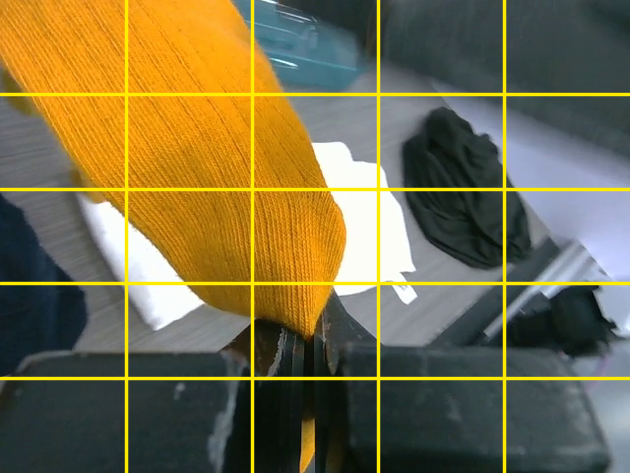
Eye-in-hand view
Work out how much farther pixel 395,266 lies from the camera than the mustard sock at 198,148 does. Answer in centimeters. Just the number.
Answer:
44.1
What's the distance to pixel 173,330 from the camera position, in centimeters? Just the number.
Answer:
39.4
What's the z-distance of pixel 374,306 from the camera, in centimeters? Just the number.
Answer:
50.6
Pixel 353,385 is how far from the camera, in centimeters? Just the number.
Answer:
3.4
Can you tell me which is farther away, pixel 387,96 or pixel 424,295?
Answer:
pixel 387,96
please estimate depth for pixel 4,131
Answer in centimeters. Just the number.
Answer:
41.3
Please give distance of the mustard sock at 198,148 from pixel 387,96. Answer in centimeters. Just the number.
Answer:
70.2
